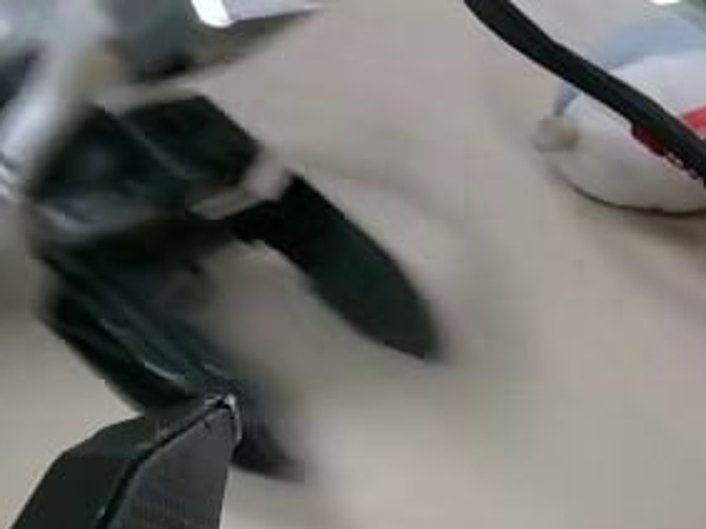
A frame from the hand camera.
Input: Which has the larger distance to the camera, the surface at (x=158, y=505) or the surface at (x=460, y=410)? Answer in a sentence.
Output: The surface at (x=460, y=410) is further.
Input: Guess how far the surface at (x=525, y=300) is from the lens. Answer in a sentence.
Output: It's about 31.1 cm away.
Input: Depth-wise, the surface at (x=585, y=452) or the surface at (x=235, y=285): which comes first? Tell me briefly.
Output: The surface at (x=585, y=452), I think.
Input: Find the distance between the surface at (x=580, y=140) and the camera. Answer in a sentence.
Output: It's 34.6 cm away.
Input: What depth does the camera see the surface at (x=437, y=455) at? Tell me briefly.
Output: Around 26.2 cm.
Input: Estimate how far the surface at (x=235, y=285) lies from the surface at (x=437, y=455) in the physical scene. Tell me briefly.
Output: About 9.0 cm, straight-line.
